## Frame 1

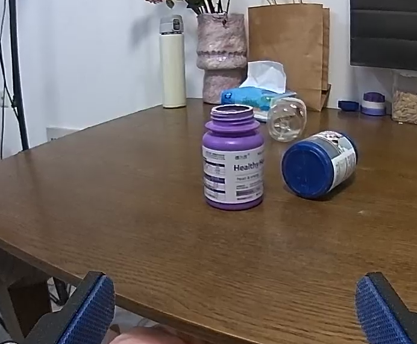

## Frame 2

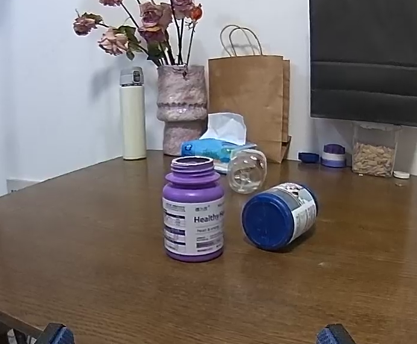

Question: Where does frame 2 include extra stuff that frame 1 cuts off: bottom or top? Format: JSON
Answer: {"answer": "top"}

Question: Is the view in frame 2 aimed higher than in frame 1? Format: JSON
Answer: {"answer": "yes"}

